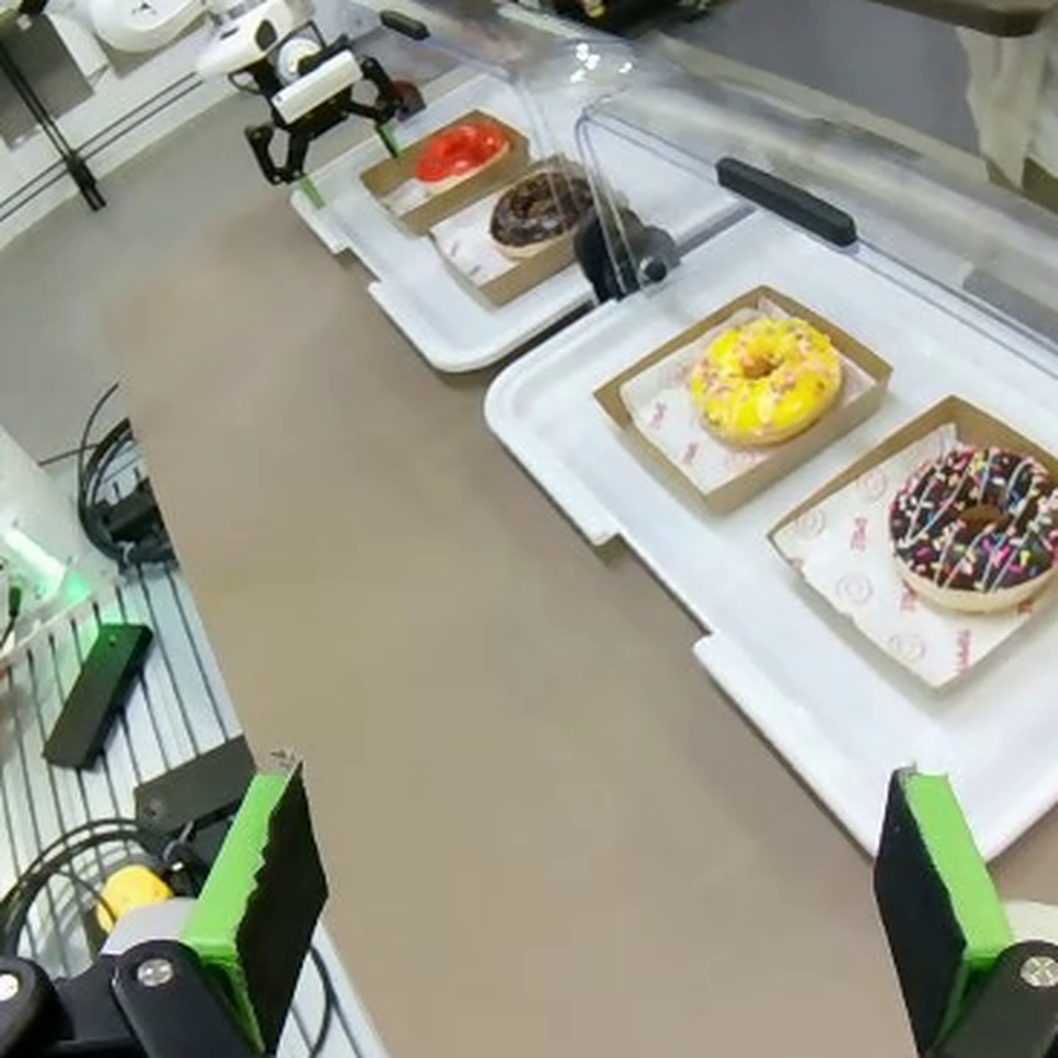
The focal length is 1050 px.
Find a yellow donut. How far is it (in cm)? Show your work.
Position in the image: (768, 379)
Endpoints: (700, 414), (834, 347)
Size in pixels = √((834 - 700)² + (414 - 347)²) = 150 px
Actual size ≈ 9.2 cm
Depth = focal length × actual size / size in pixels = 1050 × 9.2 / 150 = 64.4 cm
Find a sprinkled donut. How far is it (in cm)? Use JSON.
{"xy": [981, 514], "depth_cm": 49.4}
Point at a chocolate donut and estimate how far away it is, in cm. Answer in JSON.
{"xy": [520, 211], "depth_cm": 84.9}
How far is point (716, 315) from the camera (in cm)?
67.7
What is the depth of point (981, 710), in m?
0.45
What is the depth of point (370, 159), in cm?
105.5
